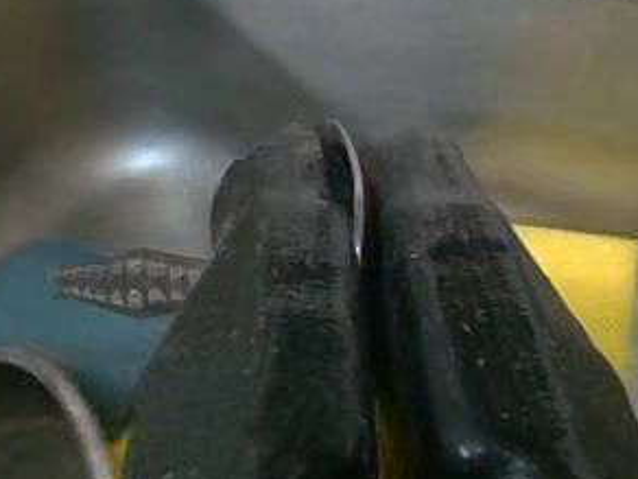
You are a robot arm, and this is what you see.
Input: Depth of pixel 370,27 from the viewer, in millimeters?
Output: 346 millimeters.
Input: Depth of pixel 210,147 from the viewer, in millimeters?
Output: 425 millimeters.
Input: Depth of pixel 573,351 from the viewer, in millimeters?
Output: 67 millimeters.
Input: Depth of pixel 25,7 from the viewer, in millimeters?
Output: 382 millimeters.
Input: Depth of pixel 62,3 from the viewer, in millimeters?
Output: 387 millimeters.
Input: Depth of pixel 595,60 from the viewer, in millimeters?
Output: 303 millimeters.
